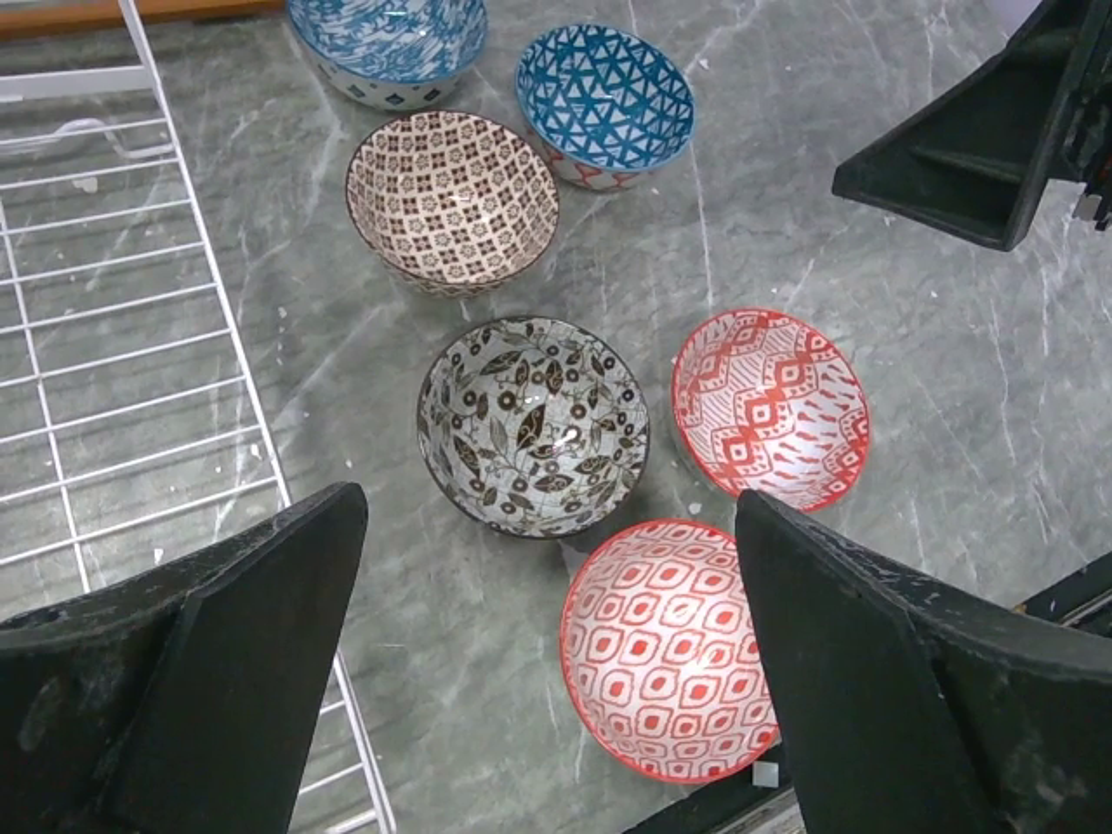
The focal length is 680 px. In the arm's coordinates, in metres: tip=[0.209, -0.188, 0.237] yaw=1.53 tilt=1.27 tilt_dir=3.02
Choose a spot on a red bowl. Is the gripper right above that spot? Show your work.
Red bowl: at (657, 643)
Going straight down, the gripper lands at: (453, 618)
Gap right in the image ≈ 0.108 m
Gap up in the image ≈ -0.011 m
Image right, in the arm's axes = (cos(yaw), sin(yaw)) = (cos(1.53), sin(1.53)) = (0.041, 0.999)
Image up, in the arm's axes = (-sin(yaw), cos(yaw)) = (-0.999, 0.041)
Move = gap right * image right + gap up * image up = 0.108 * (0.041, 0.999) + (-0.011) * (-0.999, 0.041) = (0.015, 0.107) m
Goal = tip + move = (0.209, -0.188) + (0.015, 0.107) = (0.224, -0.081) m
Length of the move = sqrt(0.015^2 + 0.107^2) = 0.108 m
Lined up (within 0.02 m)? 0.108 >= 0.02, so no
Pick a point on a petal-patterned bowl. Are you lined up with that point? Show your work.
Petal-patterned bowl: at (530, 409)
Going straight down, the gripper lands at: (453, 618)
Gap right in the image ≈ 0.035 m
Gap up in the image ≈ 0.115 m
Image right, in the arm's axes = (cos(yaw), sin(yaw)) = (cos(1.53), sin(1.53)) = (0.041, 0.999)
Image up, in the arm's axes = (-sin(yaw), cos(yaw)) = (-0.999, 0.041)
Move = gap right * image right + gap up * image up = 0.035 * (0.041, 0.999) + 0.115 * (-0.999, 0.041) = (-0.113, 0.040) m
Goal = tip + move = (0.209, -0.188) + (-0.113, 0.040) = (0.096, -0.148) m
Length of the move = sqrt((-0.113)^2 + 0.040^2) = 0.120 m
Lined up (within 0.02 m)? 0.120 >= 0.02, so no
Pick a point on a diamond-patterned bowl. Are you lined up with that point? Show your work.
Diamond-patterned bowl: at (391, 52)
Going straight down, the gripper lands at: (453, 618)
Gap right in the image ≈ -0.068 m
Gap up in the image ≈ 0.360 m
Image right, in the arm's axes = (cos(yaw), sin(yaw)) = (cos(1.53), sin(1.53)) = (0.041, 0.999)
Image up, in the arm's axes = (-sin(yaw), cos(yaw)) = (-0.999, 0.041)
Move = gap right * image right + gap up * image up = -0.068 * (0.041, 0.999) + 0.360 * (-0.999, 0.041) = (-0.362, -0.053) m
Goal = tip + move = (0.209, -0.188) + (-0.362, -0.053) = (-0.153, -0.241) m
Length of the move = sqrt((-0.362)^2 + (-0.053)^2) = 0.366 m
Lined up (within 0.02 m)? 0.366 >= 0.02, so no
